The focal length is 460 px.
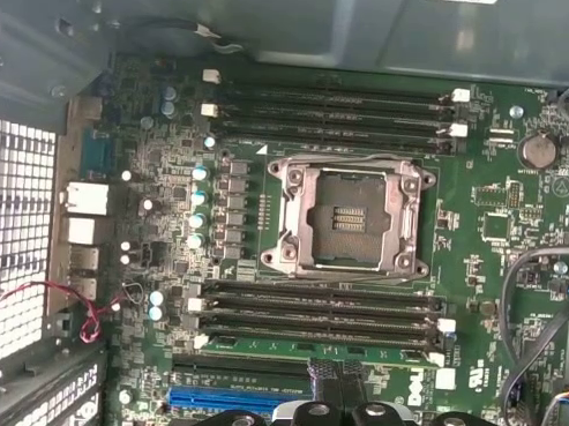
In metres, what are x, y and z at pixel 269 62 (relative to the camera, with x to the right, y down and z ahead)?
(-0.009, -0.094, 0.283)

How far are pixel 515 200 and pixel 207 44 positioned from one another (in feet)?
0.688

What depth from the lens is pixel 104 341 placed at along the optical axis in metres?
0.294

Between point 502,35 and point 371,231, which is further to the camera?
point 371,231

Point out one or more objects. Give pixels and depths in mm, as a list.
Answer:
- socket (344, 218): 281 mm
- ram (247, 350): 273 mm

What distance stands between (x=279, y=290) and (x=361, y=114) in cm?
12.0

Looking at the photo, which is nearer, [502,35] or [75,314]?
[502,35]

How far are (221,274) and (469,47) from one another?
19.3cm

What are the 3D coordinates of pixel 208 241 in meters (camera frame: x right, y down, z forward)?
(-0.047, 0.018, 0.289)

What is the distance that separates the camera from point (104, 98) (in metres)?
0.275

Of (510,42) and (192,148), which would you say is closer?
(510,42)

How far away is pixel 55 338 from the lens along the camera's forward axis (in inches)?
10.71

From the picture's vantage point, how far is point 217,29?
242 millimetres

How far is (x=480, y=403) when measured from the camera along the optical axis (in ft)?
0.919

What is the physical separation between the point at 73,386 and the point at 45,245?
0.256ft

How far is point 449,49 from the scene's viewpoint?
9.10 inches

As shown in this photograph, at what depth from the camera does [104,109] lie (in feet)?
0.895

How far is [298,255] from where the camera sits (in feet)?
0.913
